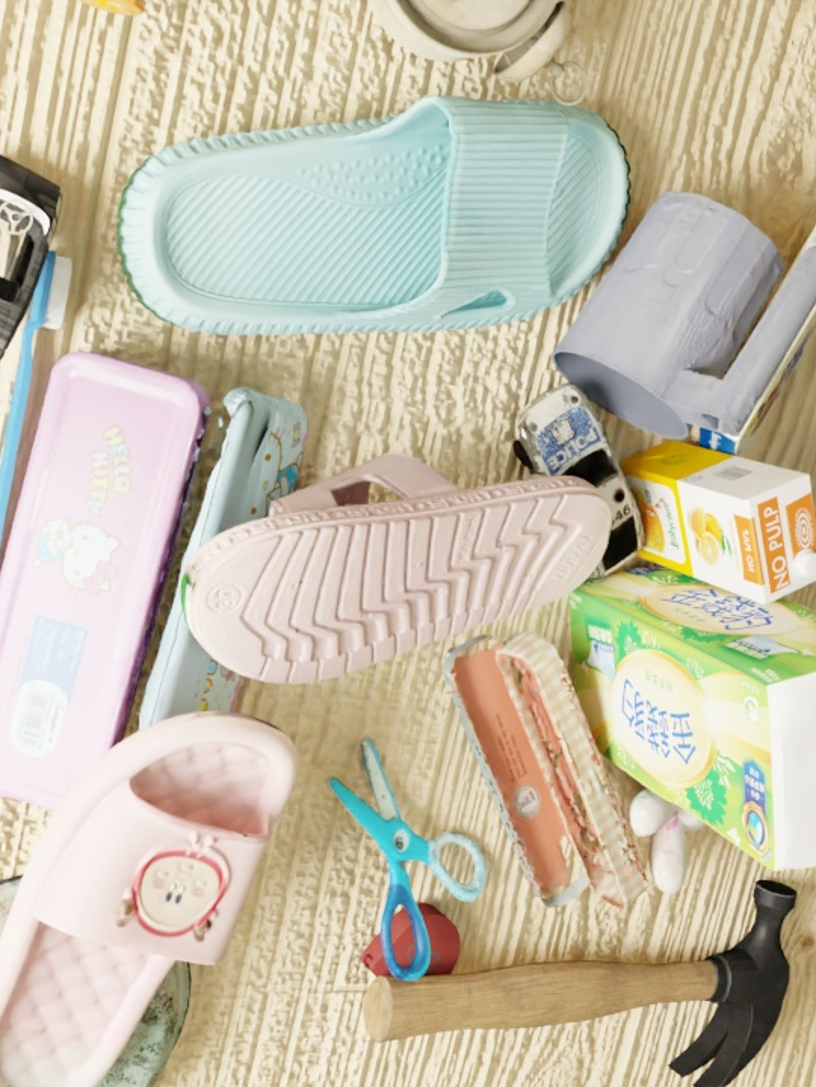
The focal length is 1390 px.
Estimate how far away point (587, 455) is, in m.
0.739
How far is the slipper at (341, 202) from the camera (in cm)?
66.6
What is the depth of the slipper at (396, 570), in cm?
69.2
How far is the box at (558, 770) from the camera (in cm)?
78.6
